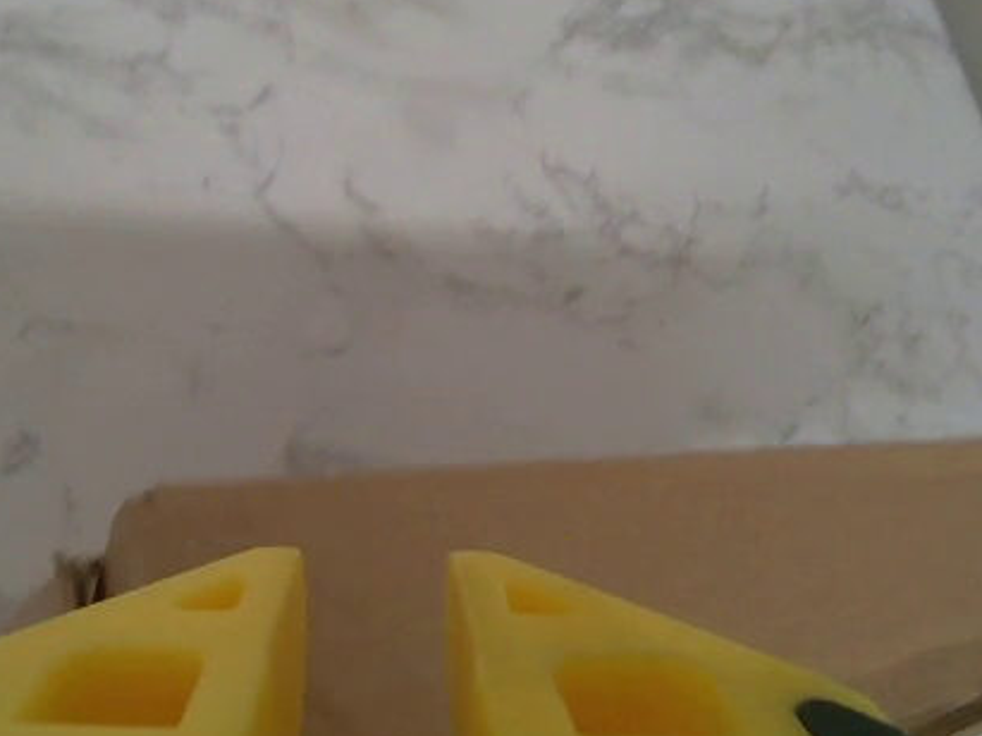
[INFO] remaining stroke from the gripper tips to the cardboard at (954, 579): 3.1 in
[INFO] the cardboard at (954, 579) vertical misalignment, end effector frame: down by 3.1 in
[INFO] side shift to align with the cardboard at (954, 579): right by 4.9 in
